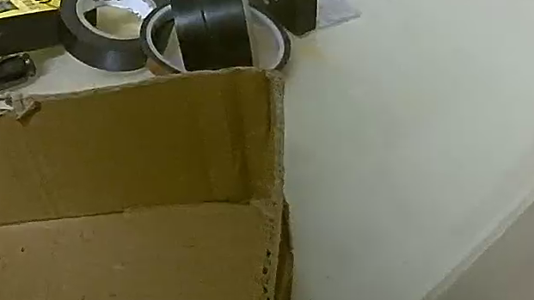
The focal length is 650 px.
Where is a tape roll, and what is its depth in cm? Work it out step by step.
Pixel: (208, 9)
Opposite edges: (177, 32), (248, 17)
Apparent size = sqrt((248 - 177)^2 + (32 - 17)^2) = 73 px
Actual size: about 3.8 cm
Distance from the camera = focal length * actual size / apparent size = 650 * 3.8 / 73 = 33.8 cm
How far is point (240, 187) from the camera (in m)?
0.280
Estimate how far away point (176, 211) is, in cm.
29.0
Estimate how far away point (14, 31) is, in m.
0.375
